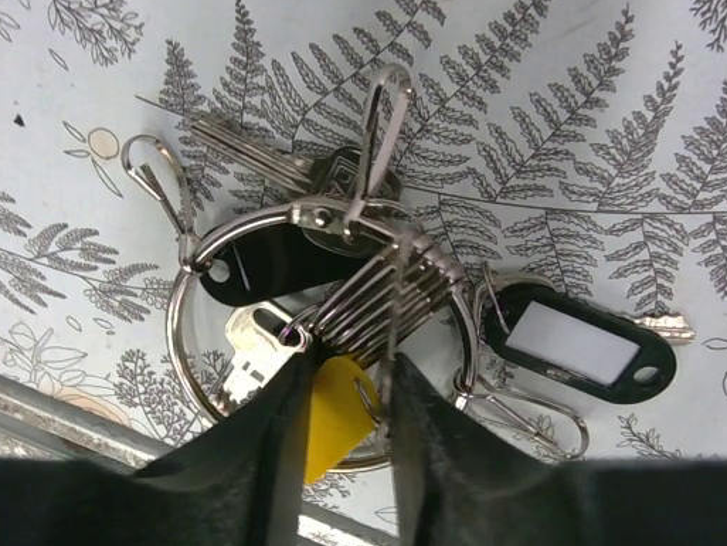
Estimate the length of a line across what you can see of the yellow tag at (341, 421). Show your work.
True size ≈ 2.6 cm
Opposite edges: (338, 464), (348, 357)
Size in the image = √((348 - 338)² + (464 - 357)²) = 107 px
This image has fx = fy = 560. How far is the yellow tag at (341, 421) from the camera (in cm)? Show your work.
Distance = focal length · true size / size in the image = 560 · 2.6 / 107 = 13.6 cm
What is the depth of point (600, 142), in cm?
12.0
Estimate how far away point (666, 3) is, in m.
0.11
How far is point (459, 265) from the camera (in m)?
0.14
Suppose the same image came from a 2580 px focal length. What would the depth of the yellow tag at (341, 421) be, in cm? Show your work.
Distance = focal length · true size / size in the image = 2580 · 2.6 / 107 = 62.7 cm
